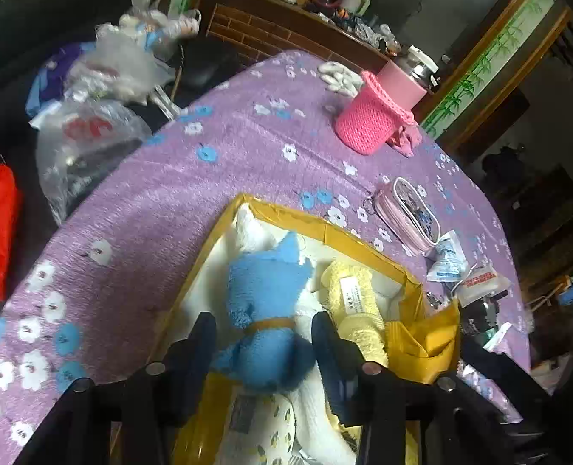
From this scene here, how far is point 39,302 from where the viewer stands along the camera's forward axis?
103 mm

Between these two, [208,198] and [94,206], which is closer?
[94,206]

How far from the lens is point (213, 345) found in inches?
3.83

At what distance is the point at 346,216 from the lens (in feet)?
0.916

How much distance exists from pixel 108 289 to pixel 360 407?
150 millimetres

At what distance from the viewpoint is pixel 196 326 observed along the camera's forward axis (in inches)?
3.79

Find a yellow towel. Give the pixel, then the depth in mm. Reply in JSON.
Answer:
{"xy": [355, 307], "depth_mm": 168}

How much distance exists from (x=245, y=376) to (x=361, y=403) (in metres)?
0.055

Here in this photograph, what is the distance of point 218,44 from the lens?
0.910m

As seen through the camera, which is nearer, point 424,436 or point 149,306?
point 424,436

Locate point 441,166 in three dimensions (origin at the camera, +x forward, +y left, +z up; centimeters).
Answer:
(58.4, -40.5, 17.7)

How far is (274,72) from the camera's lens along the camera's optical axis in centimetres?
40.0

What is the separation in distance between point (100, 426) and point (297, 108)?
399 mm

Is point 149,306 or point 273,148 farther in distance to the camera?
point 273,148

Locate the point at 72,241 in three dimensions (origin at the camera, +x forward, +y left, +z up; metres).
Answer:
(0.135, 0.144, -0.003)

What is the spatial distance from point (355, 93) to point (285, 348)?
1.754 feet

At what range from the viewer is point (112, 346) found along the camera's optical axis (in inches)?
4.58

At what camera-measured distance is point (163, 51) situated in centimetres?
71.4

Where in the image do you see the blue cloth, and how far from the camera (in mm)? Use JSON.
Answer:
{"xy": [268, 299], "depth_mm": 118}

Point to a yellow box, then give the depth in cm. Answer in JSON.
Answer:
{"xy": [289, 214], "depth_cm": 19.6}
